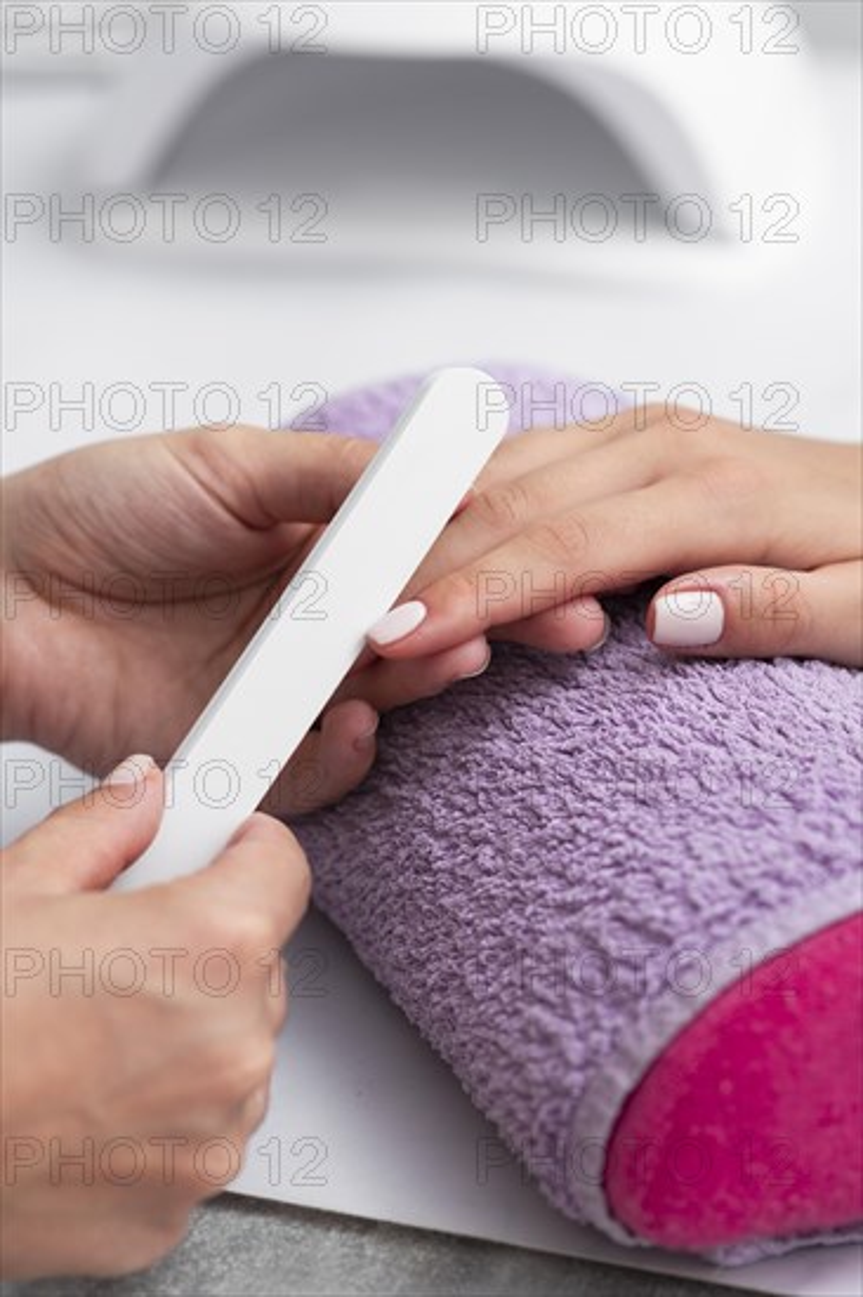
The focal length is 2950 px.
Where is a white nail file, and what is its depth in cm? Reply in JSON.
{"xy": [321, 619], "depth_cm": 61.8}
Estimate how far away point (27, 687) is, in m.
0.717
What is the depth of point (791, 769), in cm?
59.6
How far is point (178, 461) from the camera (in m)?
0.701
